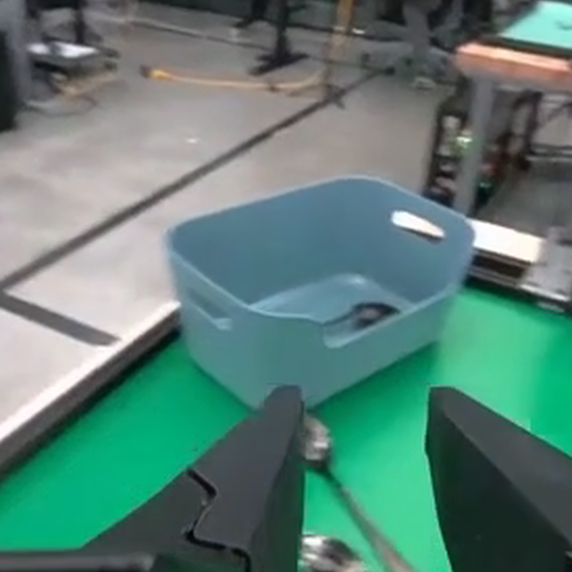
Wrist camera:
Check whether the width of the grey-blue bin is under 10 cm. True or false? False.
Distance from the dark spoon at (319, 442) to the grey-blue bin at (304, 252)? About 25.1 cm.
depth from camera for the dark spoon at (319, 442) About 52.7 cm.
